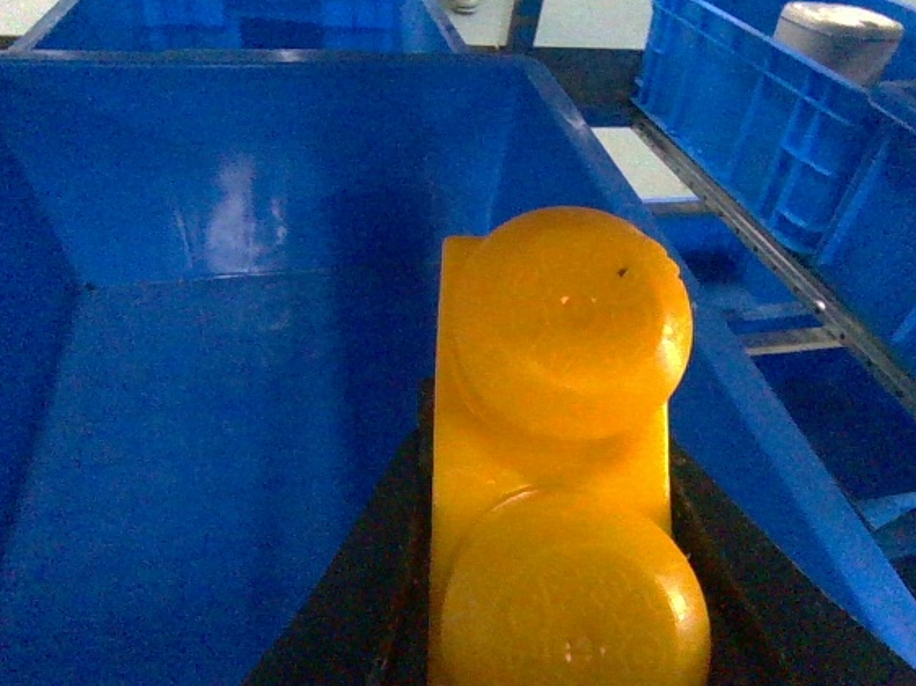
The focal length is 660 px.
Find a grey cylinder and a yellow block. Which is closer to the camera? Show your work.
Grey cylinder: pixel (838, 36), depth: about 76.3 cm
Yellow block: pixel (566, 328), depth: about 6.8 cm
Comparison: 6.8 < 76.3
Closer to the camera: yellow block
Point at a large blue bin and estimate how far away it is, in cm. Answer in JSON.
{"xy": [201, 395], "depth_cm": 42.4}
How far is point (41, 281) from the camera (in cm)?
42.0
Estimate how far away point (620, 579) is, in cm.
6.4
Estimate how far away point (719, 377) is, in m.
0.246
